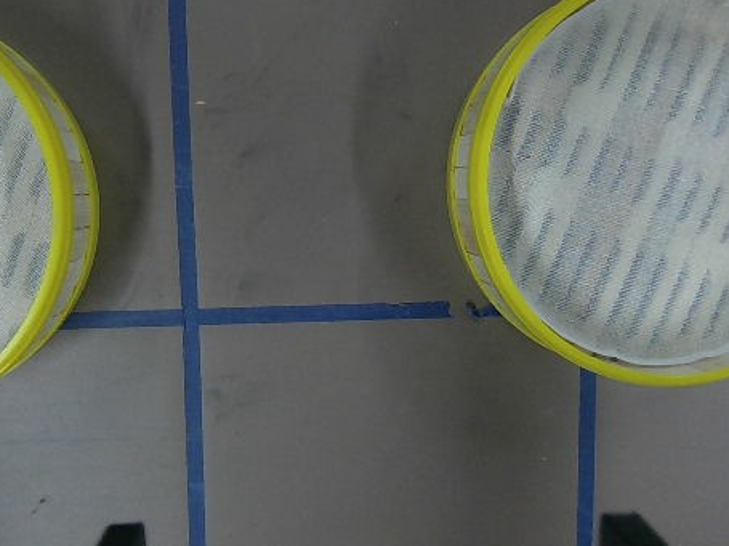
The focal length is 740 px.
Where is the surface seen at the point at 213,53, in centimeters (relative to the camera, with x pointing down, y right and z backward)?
(-12.5, -8.6, -41.5)

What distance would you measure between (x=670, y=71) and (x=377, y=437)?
0.266 meters

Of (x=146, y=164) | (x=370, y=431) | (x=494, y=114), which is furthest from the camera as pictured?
(x=370, y=431)

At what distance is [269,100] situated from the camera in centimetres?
42.1

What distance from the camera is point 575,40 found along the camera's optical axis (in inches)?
16.01

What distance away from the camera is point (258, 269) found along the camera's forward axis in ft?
1.415

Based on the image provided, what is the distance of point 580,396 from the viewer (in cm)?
45.7

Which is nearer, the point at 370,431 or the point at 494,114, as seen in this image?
the point at 494,114

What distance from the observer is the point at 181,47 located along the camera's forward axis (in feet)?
1.354

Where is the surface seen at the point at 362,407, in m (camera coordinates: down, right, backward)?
(0.081, -0.001, -0.446)

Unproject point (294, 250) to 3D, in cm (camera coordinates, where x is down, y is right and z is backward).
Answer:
(-1.3, -4.1, -43.2)

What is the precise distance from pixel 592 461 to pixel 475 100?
0.231 m

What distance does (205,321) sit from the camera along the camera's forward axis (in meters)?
0.432

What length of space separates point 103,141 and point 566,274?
0.897 feet

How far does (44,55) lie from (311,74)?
0.498 ft

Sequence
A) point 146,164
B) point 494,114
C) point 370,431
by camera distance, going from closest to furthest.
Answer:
point 494,114, point 146,164, point 370,431

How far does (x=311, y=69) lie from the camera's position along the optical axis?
0.421 m

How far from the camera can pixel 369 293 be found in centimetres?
43.9

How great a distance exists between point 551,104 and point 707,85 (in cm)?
8.7

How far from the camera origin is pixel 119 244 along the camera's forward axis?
42.2 centimetres

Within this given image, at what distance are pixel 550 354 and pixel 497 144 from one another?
0.133 m

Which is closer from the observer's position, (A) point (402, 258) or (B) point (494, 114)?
(B) point (494, 114)
